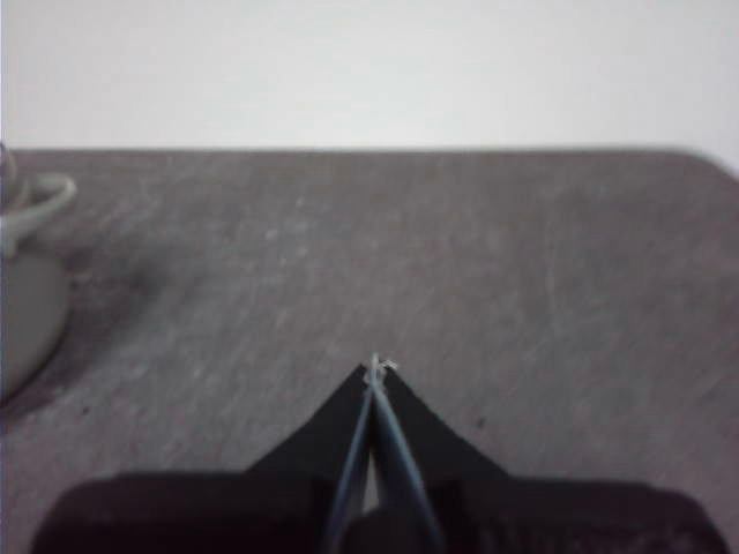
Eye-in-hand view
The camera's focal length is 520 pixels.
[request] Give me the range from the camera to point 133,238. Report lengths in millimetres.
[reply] 532
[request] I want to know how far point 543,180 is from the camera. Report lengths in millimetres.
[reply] 646
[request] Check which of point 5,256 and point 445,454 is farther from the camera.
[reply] point 5,256
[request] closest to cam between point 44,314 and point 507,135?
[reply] point 44,314
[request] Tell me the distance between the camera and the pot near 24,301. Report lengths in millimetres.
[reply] 324
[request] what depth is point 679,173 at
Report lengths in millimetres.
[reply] 656
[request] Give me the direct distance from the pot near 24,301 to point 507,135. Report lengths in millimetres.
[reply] 615
